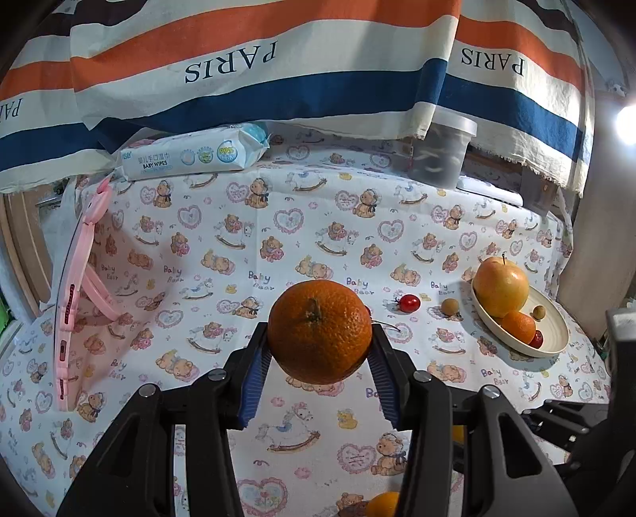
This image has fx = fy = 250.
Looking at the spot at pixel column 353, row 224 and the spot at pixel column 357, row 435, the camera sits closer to the spot at pixel column 357, row 435.
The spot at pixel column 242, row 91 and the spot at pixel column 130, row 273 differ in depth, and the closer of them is the spot at pixel column 242, row 91.
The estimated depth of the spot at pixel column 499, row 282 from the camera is 0.244 m.
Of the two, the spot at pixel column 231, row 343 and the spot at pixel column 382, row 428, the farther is the spot at pixel column 231, row 343.
